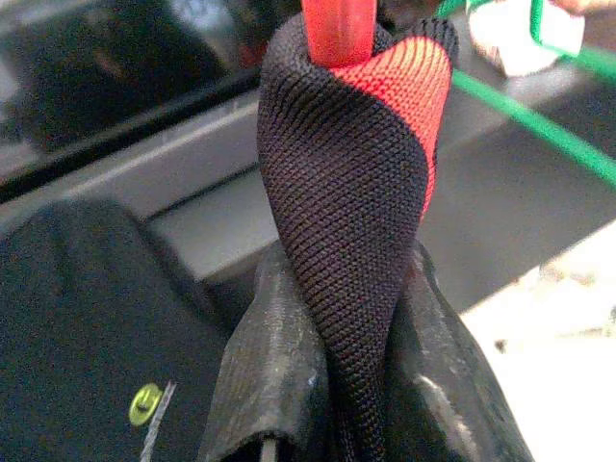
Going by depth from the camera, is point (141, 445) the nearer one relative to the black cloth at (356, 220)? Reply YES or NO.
NO

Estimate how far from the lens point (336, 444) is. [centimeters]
Point (336, 444) sits about 6.4 centimeters away.

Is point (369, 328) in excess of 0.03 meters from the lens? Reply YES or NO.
YES

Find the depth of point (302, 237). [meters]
Roughly 0.060 meters from the viewpoint.

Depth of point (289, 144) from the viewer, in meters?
Close to 0.061 meters.

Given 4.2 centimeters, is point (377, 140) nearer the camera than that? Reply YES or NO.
NO

